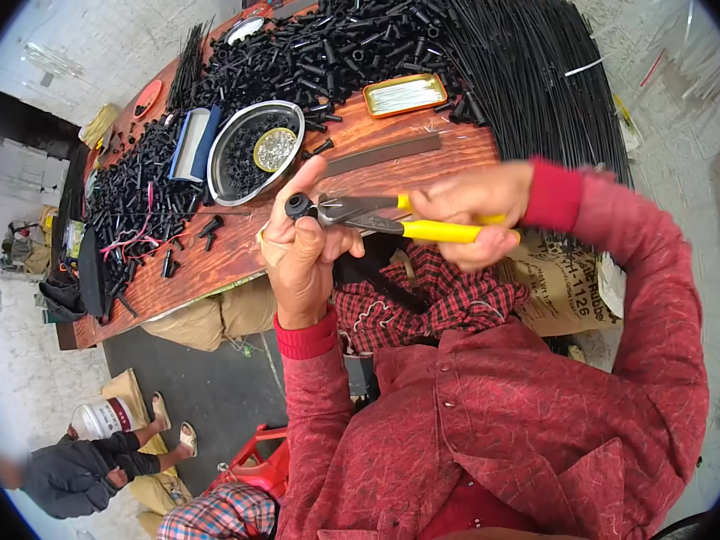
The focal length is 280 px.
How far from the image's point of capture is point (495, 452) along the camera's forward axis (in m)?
0.16

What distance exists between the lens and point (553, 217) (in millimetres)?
211

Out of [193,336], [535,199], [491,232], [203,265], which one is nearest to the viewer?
[491,232]

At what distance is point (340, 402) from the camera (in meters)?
0.35

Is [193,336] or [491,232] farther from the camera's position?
[193,336]

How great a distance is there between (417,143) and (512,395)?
0.40m

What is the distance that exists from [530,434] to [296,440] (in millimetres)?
259

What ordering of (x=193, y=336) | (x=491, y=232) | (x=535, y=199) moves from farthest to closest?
(x=193, y=336) → (x=535, y=199) → (x=491, y=232)

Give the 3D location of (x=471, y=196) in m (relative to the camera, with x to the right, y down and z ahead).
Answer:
(0.084, -0.056, 0.193)

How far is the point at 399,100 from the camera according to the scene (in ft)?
1.42

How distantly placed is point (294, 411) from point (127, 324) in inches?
27.27

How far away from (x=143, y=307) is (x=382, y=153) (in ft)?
2.30

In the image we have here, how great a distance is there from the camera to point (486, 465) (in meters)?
0.13

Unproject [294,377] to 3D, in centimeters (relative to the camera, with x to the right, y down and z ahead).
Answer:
(-7.9, 13.1, 31.1)

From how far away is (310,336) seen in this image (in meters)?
0.28

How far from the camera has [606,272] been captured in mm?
397

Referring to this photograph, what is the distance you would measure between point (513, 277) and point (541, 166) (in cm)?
76.7

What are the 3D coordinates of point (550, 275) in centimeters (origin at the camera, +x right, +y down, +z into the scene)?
(58.4, 2.2, 70.6)

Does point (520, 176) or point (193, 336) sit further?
point (193, 336)

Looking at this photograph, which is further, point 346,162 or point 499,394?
point 346,162

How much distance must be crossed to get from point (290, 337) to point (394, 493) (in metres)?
0.18

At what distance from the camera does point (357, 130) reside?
45.4 centimetres

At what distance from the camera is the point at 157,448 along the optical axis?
1.64m
